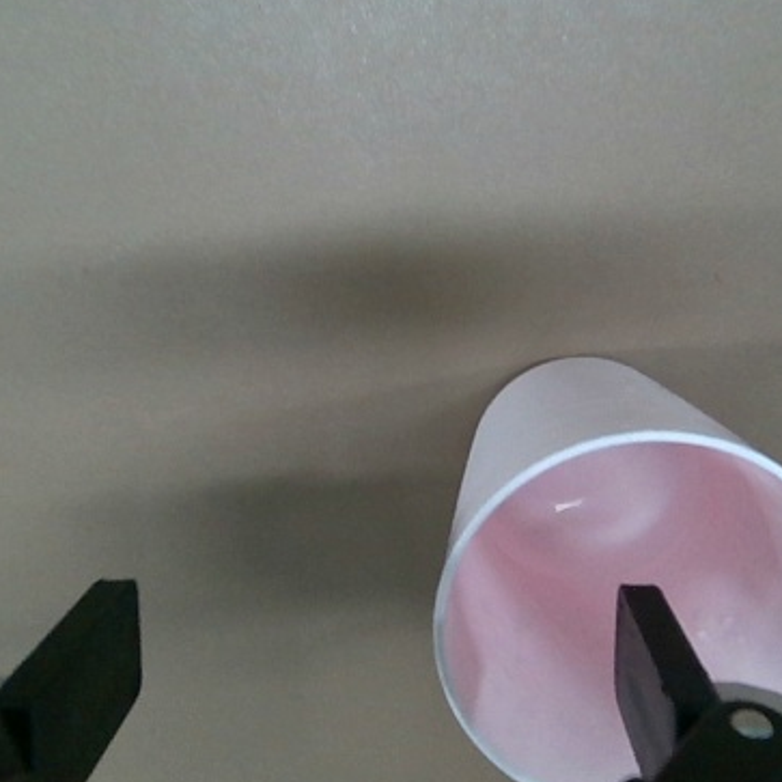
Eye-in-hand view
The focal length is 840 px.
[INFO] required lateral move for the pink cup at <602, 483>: right
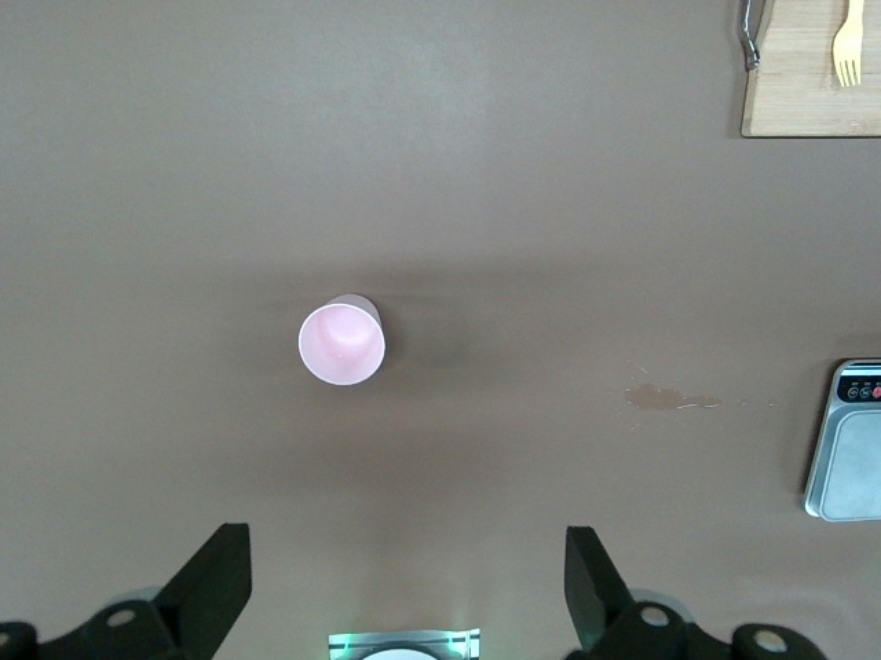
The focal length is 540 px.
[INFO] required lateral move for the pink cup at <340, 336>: left
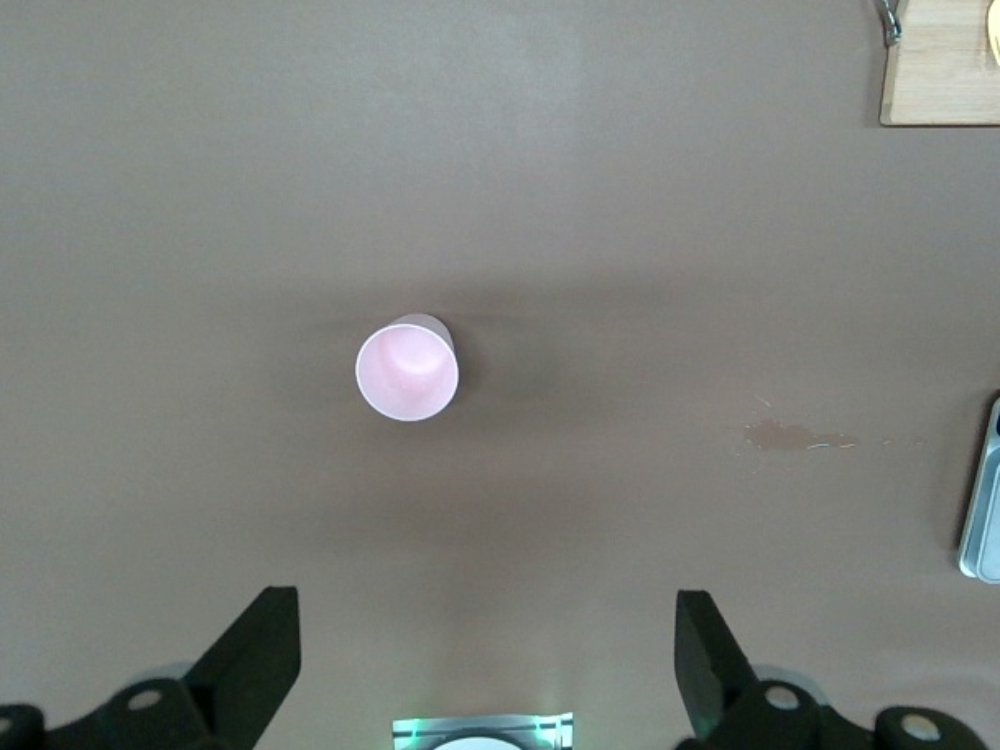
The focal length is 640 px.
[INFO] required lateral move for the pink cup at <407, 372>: left
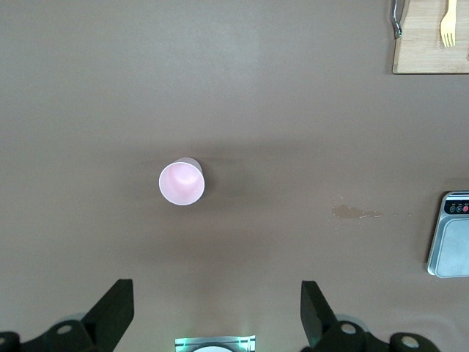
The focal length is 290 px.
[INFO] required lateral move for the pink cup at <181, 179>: left
